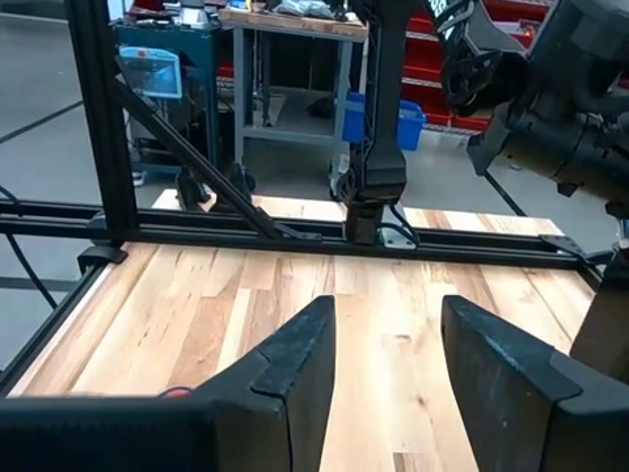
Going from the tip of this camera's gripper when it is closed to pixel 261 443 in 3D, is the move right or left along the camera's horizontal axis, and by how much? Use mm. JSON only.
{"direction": "left", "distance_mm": 25}

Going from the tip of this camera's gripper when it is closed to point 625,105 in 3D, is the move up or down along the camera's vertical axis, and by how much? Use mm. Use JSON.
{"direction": "up", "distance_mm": 109}

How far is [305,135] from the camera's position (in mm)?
2506

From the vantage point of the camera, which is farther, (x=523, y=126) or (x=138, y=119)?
(x=138, y=119)

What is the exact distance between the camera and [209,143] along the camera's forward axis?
100.13 inches

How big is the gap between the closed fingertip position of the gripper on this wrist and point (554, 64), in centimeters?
26.5

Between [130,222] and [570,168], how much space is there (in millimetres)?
576

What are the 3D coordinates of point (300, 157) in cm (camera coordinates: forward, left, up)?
(302.4, 9.1, 55.3)

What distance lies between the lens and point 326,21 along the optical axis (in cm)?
207.0

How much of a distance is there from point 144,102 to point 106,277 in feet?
0.763

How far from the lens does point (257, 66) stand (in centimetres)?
274.1

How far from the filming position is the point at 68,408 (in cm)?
3.6

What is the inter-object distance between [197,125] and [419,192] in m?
1.485

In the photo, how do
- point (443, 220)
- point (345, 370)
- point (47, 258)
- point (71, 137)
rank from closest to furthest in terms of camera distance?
1. point (345, 370)
2. point (443, 220)
3. point (47, 258)
4. point (71, 137)

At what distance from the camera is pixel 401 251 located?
0.661 metres

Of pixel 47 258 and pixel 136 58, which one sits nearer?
pixel 47 258

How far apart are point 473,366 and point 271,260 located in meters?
0.568

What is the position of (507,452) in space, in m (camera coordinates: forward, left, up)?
(0.068, -0.033, -0.036)

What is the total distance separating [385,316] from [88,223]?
0.457m

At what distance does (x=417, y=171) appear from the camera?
3159 millimetres

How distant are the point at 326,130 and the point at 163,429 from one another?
265.5cm

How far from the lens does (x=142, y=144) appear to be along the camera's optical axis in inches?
98.64

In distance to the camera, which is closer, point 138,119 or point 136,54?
point 138,119

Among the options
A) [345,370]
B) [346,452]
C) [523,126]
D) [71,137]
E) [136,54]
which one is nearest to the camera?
[523,126]

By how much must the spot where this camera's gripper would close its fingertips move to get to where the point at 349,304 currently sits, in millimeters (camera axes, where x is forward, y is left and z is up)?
(454, -28, -72)

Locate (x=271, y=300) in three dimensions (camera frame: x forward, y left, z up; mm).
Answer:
(560, 54, -85)

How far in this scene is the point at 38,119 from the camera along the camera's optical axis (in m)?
3.334
